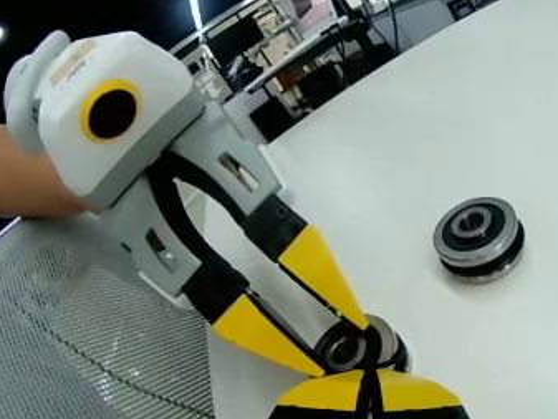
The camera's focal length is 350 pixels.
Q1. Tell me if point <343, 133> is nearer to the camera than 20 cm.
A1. no

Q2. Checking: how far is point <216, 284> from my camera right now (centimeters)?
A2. about 14.4 cm

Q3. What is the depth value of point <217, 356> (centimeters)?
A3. about 22.4 cm

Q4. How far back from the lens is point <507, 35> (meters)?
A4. about 0.362 m

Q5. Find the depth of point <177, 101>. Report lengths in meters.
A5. about 0.123 m

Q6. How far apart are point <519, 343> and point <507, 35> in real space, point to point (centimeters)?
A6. about 45.0 cm

